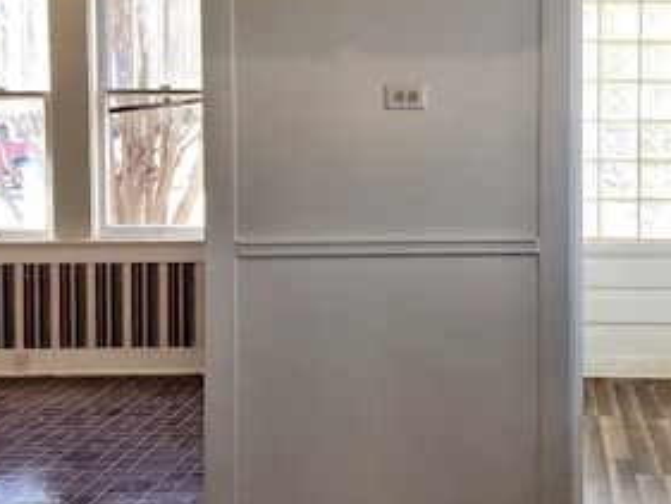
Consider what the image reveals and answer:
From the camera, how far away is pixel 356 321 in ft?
9.16

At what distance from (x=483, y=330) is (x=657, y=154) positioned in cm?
238

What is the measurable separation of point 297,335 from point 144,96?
8.84 ft

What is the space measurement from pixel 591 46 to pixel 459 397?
8.34 ft

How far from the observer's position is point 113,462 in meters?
3.85

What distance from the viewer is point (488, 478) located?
9.06 feet

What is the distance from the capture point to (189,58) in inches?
200

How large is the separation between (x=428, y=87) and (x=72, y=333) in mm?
3175

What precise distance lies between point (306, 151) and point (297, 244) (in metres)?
0.28

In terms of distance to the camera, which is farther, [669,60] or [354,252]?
[669,60]

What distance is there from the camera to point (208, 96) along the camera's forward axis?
9.09 feet

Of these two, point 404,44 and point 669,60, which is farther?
point 669,60

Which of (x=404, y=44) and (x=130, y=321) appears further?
(x=130, y=321)

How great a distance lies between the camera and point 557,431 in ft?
8.87

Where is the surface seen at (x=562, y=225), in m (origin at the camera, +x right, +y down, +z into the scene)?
(0.67, -0.07, 2.64)

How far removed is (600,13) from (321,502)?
2.96m

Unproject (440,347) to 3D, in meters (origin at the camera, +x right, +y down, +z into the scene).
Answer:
(0.32, 0.28, 2.76)

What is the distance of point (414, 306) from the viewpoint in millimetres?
2755

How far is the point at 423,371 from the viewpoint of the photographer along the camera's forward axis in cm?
277

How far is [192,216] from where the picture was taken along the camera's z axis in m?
5.22

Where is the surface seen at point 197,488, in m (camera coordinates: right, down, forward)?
(-0.47, 0.83, 3.50)
